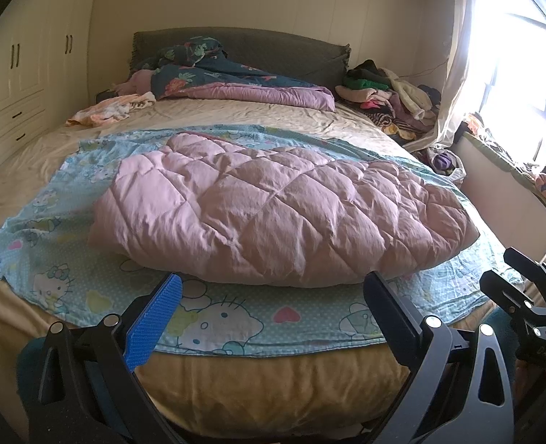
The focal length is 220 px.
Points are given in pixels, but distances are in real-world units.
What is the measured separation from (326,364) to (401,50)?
3.061 meters

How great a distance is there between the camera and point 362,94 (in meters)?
1.538

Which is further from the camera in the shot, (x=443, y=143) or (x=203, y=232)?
(x=443, y=143)

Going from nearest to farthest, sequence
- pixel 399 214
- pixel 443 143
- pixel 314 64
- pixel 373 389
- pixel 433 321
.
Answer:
pixel 433 321 → pixel 373 389 → pixel 399 214 → pixel 443 143 → pixel 314 64

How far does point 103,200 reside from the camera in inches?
7.24

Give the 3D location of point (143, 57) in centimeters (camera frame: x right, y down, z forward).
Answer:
(-121.5, -151.9, 138.7)

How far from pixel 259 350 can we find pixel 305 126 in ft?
3.048

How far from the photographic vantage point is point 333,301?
271 millimetres

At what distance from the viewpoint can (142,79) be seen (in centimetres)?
111.8

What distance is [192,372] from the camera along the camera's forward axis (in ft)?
0.609

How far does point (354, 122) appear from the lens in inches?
46.83

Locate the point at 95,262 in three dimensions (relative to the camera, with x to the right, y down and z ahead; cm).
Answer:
(-24.2, 5.8, 23.0)

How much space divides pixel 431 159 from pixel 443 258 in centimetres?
161.8

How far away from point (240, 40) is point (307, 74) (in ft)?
2.390

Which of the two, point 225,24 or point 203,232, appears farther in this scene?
point 225,24

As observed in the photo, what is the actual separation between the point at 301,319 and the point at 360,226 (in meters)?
0.130

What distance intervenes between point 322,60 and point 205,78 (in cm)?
127.3

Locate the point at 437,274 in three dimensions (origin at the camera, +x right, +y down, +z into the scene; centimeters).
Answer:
(31.3, 10.2, 33.2)

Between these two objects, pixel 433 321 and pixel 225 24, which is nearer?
pixel 433 321

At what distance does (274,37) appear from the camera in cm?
156.4

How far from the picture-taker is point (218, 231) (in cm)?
21.4

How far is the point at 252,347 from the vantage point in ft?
0.709

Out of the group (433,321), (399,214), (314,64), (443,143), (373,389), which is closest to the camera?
(433,321)
